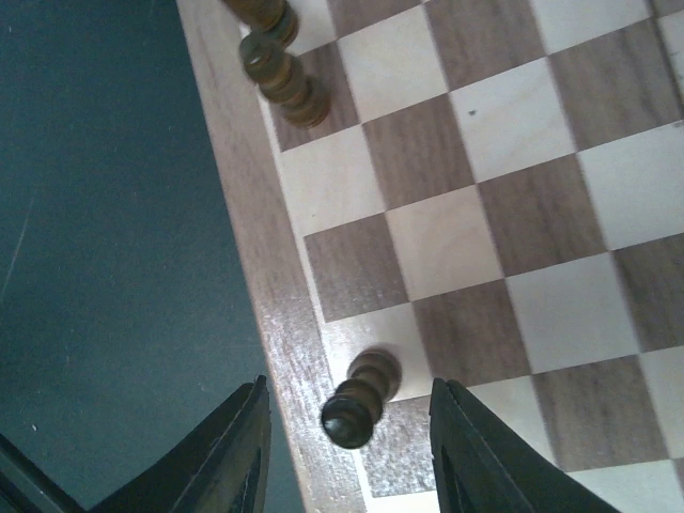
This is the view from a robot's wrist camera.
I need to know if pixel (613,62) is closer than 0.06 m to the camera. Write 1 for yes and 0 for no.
0
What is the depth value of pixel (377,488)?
Estimated at 0.140 m.
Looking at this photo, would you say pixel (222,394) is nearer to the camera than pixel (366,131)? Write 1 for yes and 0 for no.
0
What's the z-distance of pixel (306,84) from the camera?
Roughly 0.125 m from the viewpoint.
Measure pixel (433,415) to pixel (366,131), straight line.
That's roughly 0.090 m.
